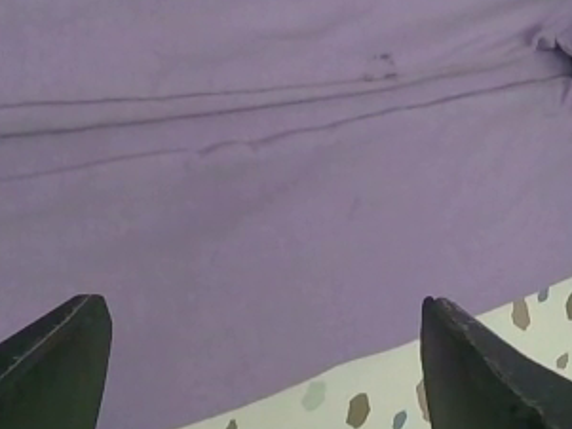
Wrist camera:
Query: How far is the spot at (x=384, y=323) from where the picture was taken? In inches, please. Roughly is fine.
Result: 14
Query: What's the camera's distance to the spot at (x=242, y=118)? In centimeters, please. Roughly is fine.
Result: 32
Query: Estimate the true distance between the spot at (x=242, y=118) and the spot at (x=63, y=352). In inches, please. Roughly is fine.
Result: 8
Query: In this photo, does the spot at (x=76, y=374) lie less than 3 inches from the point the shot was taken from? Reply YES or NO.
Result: NO
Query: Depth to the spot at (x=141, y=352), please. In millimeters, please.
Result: 300
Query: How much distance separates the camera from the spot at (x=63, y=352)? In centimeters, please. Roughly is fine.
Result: 12
